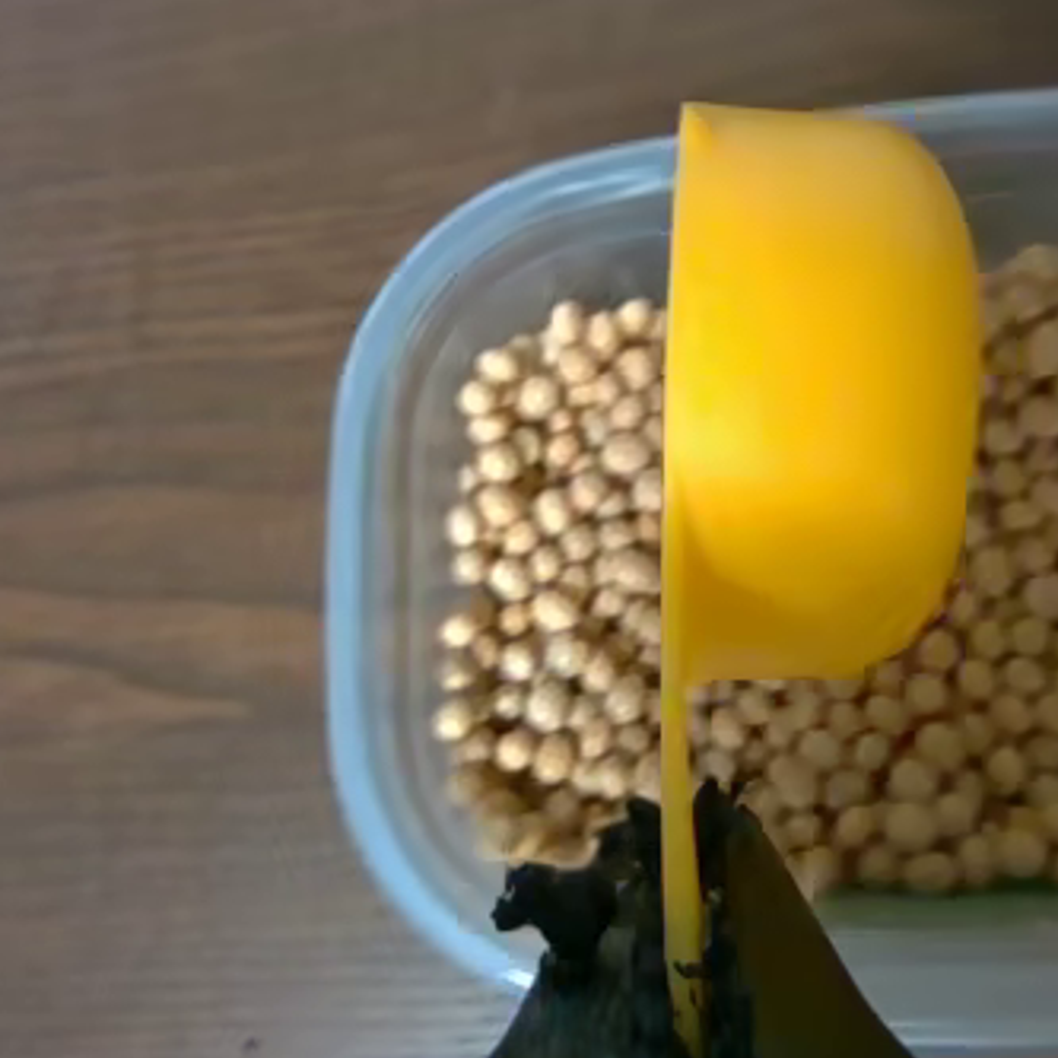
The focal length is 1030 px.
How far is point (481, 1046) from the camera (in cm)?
19.7
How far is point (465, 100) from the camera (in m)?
0.234
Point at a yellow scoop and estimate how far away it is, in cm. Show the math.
Position in the image: (821, 446)
Opposite edges: (666, 534), (962, 539)
Span in the image = sqrt((962 - 666)^2 + (539 - 534)^2) = 296 px
Real span: about 2.9 cm
Depth = focal length * real span / span in the image = 1030 * 2.9 / 296 = 10.1 cm
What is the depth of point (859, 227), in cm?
9.9
